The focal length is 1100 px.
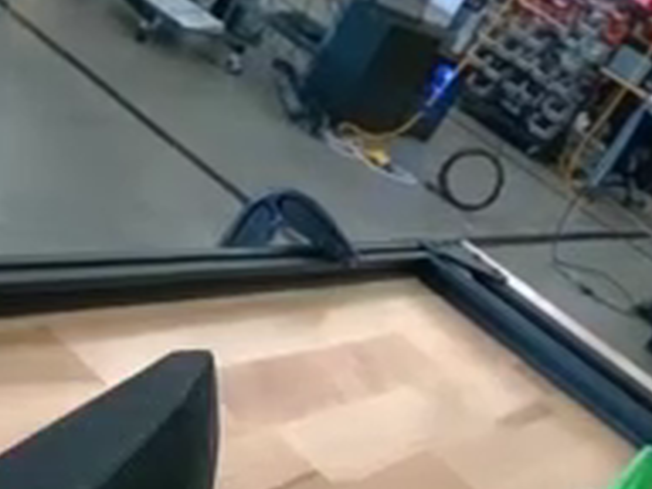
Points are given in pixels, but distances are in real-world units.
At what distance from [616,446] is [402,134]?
10.898 ft

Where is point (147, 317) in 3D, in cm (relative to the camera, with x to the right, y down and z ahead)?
(-10.1, 4.2, 64.4)

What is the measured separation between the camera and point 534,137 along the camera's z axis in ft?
14.803

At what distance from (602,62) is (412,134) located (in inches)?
36.08

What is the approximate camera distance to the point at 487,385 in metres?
0.777

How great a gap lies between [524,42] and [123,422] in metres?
4.561

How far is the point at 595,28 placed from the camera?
444.7 centimetres

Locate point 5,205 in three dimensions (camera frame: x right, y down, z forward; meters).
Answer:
(-0.635, -0.080, 2.239)

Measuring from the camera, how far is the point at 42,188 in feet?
7.795

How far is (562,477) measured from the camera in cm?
70.6

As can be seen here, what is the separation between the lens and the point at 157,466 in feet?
0.288

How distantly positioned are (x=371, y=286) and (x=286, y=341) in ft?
0.541

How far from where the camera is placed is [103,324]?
61.4 centimetres

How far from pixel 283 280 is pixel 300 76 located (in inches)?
129.35

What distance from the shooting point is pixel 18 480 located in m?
0.078

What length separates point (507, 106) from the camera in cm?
452.5

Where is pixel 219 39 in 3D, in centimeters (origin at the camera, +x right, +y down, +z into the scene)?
(-36.6, -72.0, 386.1)
